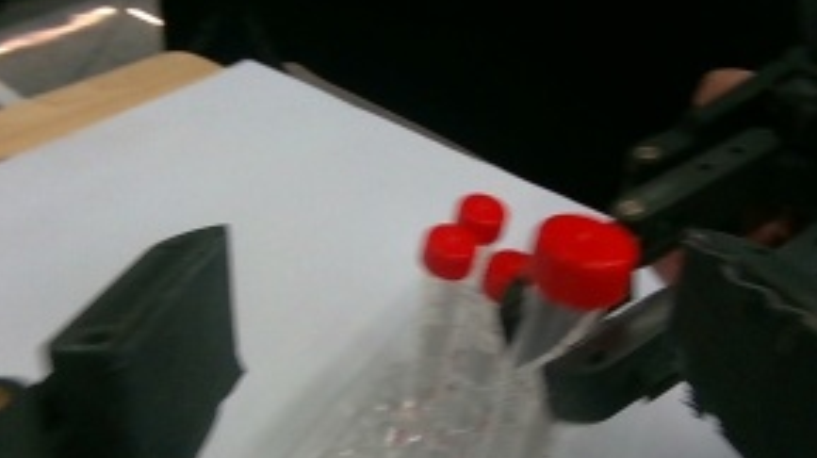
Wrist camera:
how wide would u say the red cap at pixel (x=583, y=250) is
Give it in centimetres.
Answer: 2.3 centimetres
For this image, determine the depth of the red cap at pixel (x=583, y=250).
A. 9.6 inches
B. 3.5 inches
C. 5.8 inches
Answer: C. 5.8 inches
